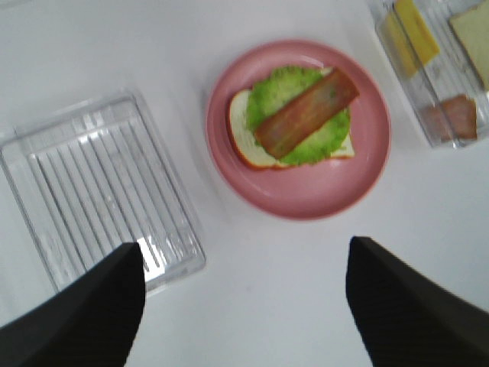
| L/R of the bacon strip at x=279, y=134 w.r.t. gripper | right |
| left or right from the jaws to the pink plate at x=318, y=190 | right |
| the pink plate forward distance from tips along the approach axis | 11.5 inches |
